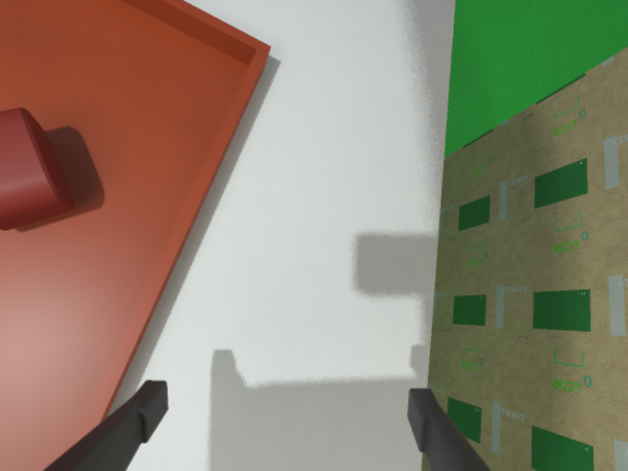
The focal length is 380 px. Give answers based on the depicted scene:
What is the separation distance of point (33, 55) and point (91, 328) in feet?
0.469

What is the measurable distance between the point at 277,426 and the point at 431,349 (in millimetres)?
532

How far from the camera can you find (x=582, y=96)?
0.484 metres

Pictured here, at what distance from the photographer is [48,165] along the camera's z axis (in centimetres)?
16.4

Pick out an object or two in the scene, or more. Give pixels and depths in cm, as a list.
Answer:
- plug (28, 173): 15.5 cm

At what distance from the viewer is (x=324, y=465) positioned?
0.205 meters

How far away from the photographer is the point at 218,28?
0.211m

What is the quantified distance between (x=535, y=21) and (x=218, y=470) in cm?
169.8

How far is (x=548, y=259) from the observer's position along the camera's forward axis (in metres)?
0.483

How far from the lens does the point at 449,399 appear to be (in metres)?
0.601

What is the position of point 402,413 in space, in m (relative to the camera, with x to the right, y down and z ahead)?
(0.052, 0.104, 0.224)

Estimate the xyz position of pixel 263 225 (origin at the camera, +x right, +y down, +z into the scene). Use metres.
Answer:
(-0.029, -0.006, 0.220)

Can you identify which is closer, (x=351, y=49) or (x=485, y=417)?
(x=351, y=49)

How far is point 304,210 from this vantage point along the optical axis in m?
0.229

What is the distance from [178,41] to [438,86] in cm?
17.8

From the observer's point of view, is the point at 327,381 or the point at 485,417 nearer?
the point at 327,381

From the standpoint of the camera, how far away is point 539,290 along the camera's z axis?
19.13 inches
